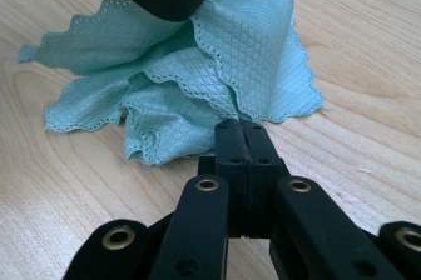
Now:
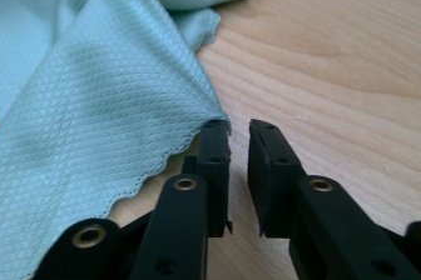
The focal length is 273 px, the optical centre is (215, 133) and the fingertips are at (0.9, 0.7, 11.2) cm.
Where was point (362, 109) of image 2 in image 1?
out of view
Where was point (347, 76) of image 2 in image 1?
[411, 122]
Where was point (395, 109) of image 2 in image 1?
out of view
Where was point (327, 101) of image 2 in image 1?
[391, 151]
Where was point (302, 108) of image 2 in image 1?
[363, 157]
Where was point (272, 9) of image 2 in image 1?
[324, 39]
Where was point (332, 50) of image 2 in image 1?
[392, 91]
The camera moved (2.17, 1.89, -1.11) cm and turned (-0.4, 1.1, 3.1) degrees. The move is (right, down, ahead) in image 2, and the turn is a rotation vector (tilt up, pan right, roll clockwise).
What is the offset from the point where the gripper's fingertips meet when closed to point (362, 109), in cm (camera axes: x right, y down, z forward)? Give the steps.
In image 1: out of view, so can't triangulate
Estimated depth ≈ 13.3 cm
Right of the camera = (x − centre x) × depth / focal length = (362 − 215) × 13.3 / 273 = 7.2 cm
Down from the camera = (y − centre y) × depth / focal length = (109 − 133) × 13.3 / 273 = -1.2 cm
From the fingertips = (right, down, depth) − fingertips = (7.2, -1.2, 13.3) − (0.9, 0.7, 11.2) = (6.3, -1.9, 2.1) cm
Between the fingers? no
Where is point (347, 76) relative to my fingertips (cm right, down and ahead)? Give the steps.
In image 1: (411, 122)
Lens distortion: small
With the camera's turn undone = (411, 122) rotated by (0.4, -1.1, -3.1) degrees = (402, 110)
Shift in x = 402 − 347 = 55 px
Pixels from centre = 402 − 215 = 187 px
Depth = (focal length × move right − pixels from centre × move ahead) / shift = (273 × 2.17 − 187 × (-1.11)) / 55 = (592.41 − (-207.57)) / 55 = 799.98 / 55 = 14.5 cm
Right of the camera = (x − centre x) × depth / focal length = (347 − 215) × 14.5 / 273 = 7.0 cm
Down from the camera = (y − centre y) × depth / focal length = (76 − 133) × 14.5 / 273 = -3.0 cm
From the fingertips = (right, down, depth) − fingertips = (7.0, -3.0, 14.5) − (0.9, 0.7, 11.2) = (6.1, -3.7, 3.3) cm
Between the fingers? no
